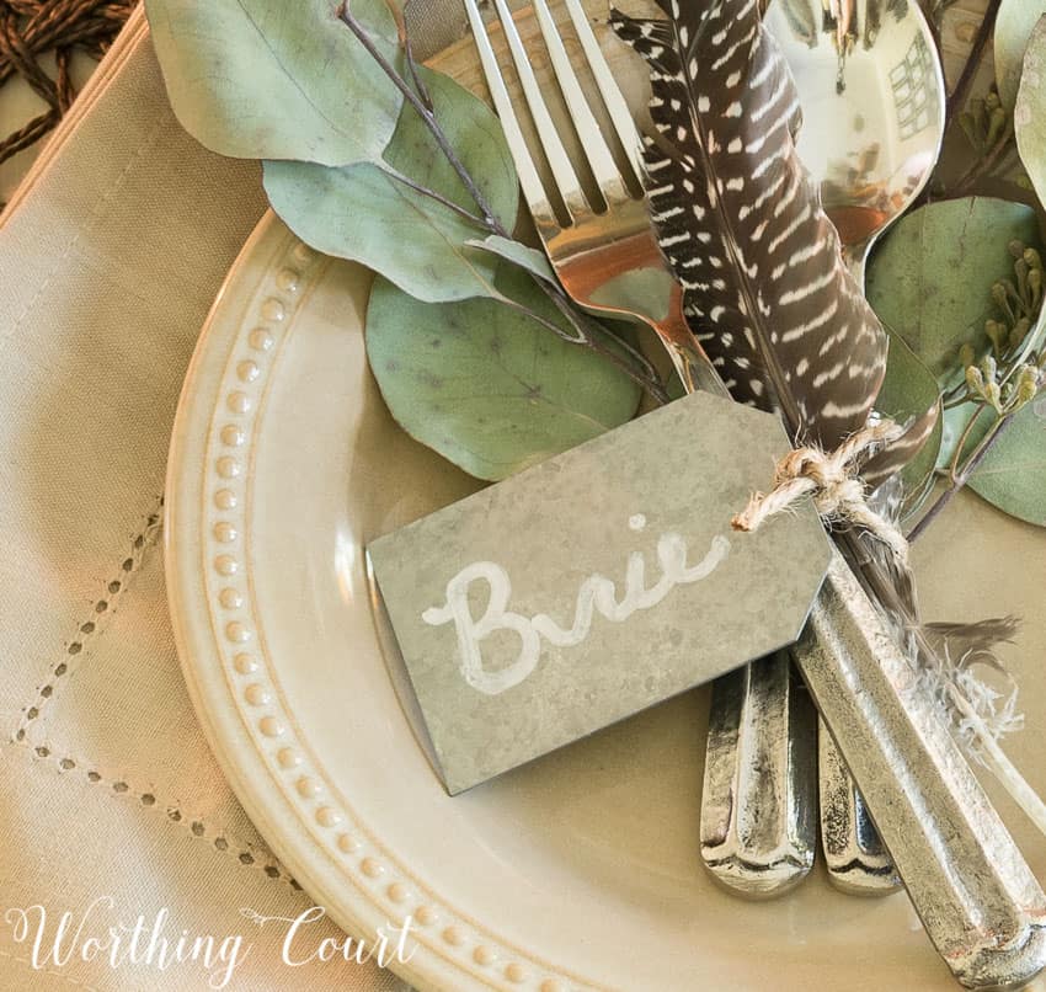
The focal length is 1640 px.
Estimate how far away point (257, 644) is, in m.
0.294
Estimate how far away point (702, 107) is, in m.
0.288
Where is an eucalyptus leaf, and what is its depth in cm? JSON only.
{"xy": [490, 377], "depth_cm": 30.8}
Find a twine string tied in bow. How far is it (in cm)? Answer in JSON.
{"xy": [830, 488], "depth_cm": 28.3}
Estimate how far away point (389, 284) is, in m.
0.302
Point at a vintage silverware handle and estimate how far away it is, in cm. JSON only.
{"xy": [759, 779], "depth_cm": 29.0}
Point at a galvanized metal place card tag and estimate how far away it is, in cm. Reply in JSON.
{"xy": [597, 585], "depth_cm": 29.1}
